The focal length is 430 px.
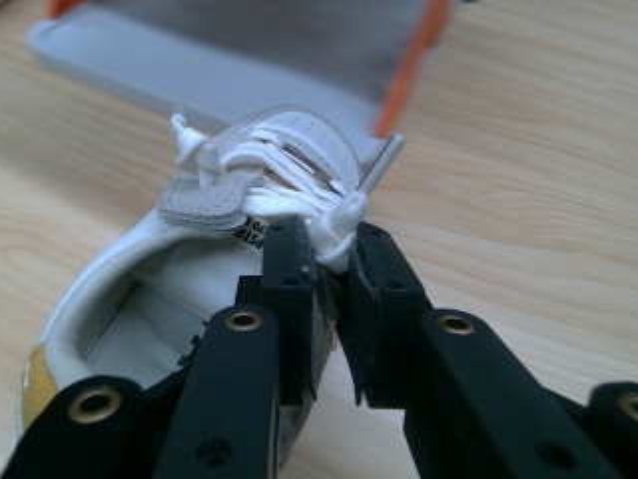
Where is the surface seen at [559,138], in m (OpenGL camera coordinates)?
(0.149, 0.063, -0.280)

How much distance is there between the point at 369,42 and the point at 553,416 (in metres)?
0.296

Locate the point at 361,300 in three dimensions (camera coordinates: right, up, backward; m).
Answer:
(0.008, -0.012, -0.087)

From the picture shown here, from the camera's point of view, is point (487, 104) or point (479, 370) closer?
point (479, 370)

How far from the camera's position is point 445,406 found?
0.206 feet

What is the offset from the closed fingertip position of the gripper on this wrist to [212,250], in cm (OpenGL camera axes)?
(-2.9, 0.4, -0.1)

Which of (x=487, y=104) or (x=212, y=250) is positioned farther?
(x=487, y=104)

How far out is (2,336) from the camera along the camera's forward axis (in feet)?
0.547

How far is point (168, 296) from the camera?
0.372ft

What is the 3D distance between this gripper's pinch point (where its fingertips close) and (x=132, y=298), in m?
0.053

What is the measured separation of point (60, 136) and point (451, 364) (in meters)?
0.248

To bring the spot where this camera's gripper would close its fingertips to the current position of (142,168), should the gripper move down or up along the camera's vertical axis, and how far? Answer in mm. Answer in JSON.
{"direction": "up", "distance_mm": 45}

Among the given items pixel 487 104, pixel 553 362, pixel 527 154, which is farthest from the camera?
pixel 487 104

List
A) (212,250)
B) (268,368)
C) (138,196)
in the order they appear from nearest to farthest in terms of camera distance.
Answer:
(268,368) → (212,250) → (138,196)

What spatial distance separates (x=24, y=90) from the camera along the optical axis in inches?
9.89

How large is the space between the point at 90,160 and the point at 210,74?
0.092 meters

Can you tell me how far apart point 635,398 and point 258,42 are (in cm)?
29.0

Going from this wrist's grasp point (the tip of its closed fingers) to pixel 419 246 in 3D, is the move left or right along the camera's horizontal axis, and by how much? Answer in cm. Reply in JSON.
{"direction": "right", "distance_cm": 4.9}

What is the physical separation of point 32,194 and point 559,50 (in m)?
0.372

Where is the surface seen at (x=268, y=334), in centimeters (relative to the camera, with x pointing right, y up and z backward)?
(-0.8, -1.5, -6.8)

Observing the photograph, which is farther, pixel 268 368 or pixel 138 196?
pixel 138 196

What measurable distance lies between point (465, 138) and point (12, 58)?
294 millimetres

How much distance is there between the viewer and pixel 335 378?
177mm

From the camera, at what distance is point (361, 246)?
9.7cm

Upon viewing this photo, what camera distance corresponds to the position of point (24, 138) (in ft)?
0.752

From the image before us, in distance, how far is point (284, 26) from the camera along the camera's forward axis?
0.306 m

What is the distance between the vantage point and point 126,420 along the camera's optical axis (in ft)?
0.177
